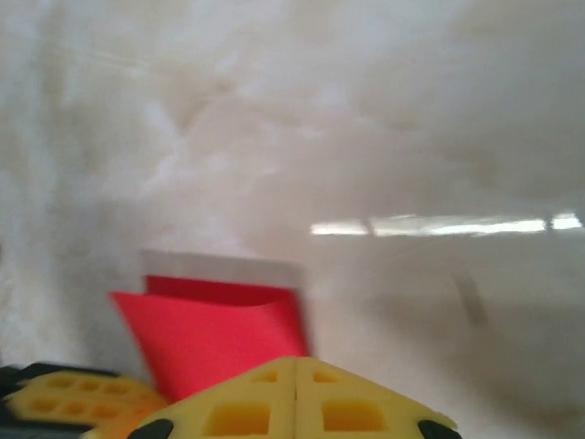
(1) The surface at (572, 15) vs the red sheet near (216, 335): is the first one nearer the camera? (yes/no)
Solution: Yes.
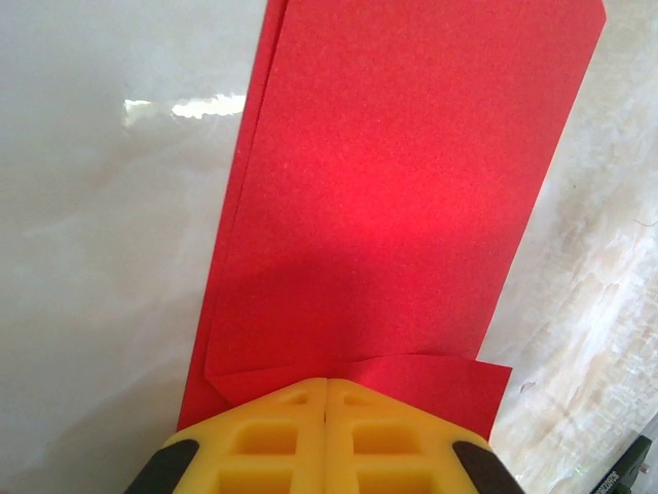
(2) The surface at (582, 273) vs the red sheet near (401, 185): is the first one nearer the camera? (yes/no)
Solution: No.
